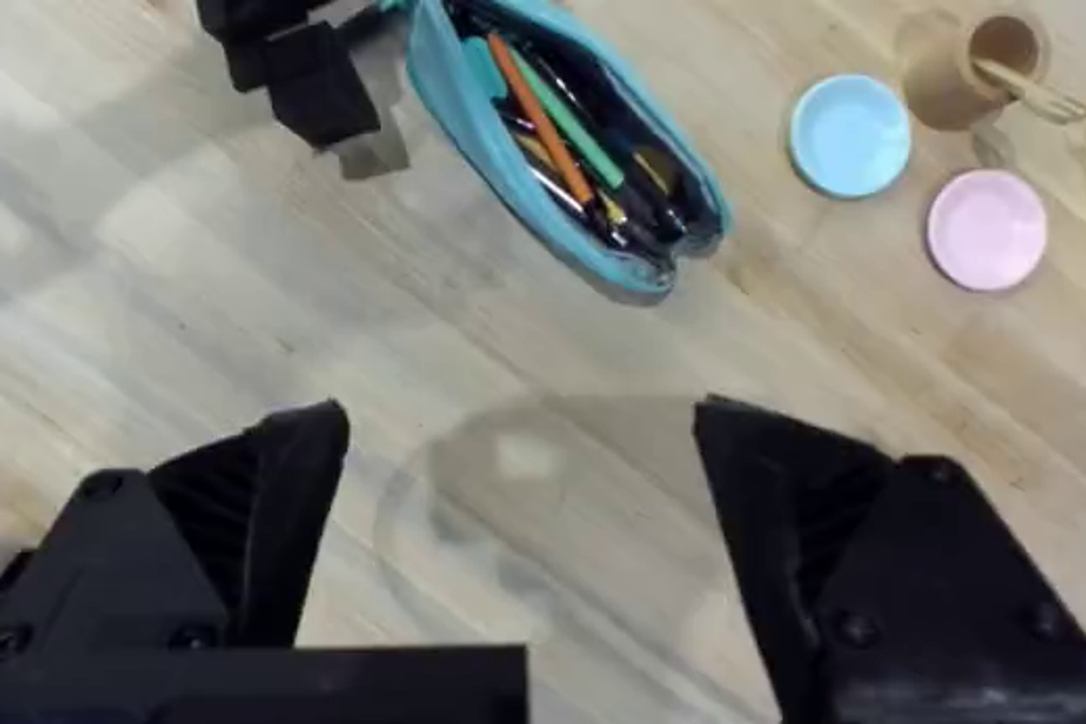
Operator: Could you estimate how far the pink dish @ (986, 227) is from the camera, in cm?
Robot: 50.5 cm
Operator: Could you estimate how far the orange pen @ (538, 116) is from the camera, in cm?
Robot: 45.7 cm
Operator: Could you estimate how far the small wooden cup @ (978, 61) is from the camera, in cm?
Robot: 46.8 cm
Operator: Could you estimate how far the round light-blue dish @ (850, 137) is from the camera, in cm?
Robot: 49.9 cm
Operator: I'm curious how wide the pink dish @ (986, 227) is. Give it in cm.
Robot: 8.1 cm
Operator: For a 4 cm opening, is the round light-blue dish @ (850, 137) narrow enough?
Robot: No
